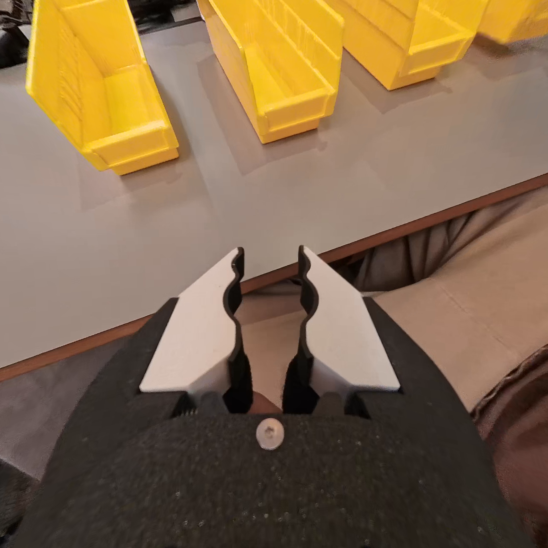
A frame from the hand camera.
What's the depth to the surface at <453, 193>? Tell me briefly. -> It's 10.0 inches away.
Relative to the surface at <255, 443>, how far back does the surface at <92, 322> sit? Tell me briefly. -> Looks like 6.7 inches.
In this image, which is closer: the surface at <279, 28> or the surface at <313, 425>? Tell me briefly. -> The surface at <313, 425> is the nearer one.
Say the depth of the surface at <9, 117>. Tell me briefly. -> It's roughly 14.3 inches from the lens.
what is distance of the surface at <492, 95> to the camera
Tell me briefly. -> 12.5 inches, roughly.
